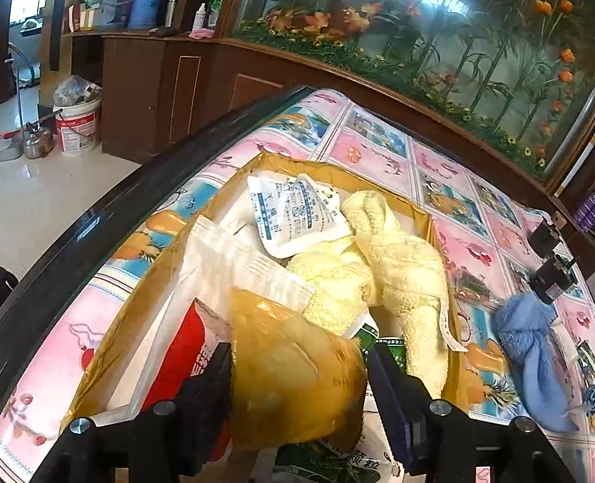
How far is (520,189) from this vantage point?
120.3 cm

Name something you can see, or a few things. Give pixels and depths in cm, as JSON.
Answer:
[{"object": "blue towel", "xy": [530, 356], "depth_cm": 21.0}, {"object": "green packet", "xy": [331, 465], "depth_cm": 12.5}, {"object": "patterned tablecloth", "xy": [487, 229], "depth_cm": 43.0}, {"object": "red packet", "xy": [184, 351], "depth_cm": 10.6}, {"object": "yellow box", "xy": [130, 313], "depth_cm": 13.3}, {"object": "white sachet", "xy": [296, 214], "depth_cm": 20.9}]

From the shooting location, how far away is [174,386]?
0.098m

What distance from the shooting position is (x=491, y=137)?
1185 mm

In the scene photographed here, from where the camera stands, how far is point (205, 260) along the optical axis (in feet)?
0.435

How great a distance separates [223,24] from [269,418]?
4.955ft

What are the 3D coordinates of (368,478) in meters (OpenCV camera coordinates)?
(0.039, 0.129, 0.126)

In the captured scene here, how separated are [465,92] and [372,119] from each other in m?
0.906

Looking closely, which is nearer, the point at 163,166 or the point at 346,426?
the point at 346,426

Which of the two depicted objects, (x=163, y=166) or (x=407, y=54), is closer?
(x=163, y=166)

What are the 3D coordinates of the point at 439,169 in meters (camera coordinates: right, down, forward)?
(0.280, -0.148, 0.545)

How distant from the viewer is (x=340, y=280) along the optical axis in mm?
166

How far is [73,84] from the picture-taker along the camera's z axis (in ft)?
3.910

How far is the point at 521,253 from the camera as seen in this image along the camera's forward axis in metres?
0.425

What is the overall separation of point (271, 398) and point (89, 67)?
6.514ft

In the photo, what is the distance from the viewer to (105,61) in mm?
1118

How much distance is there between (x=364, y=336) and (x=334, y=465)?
0.076 metres

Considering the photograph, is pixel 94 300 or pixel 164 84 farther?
pixel 164 84
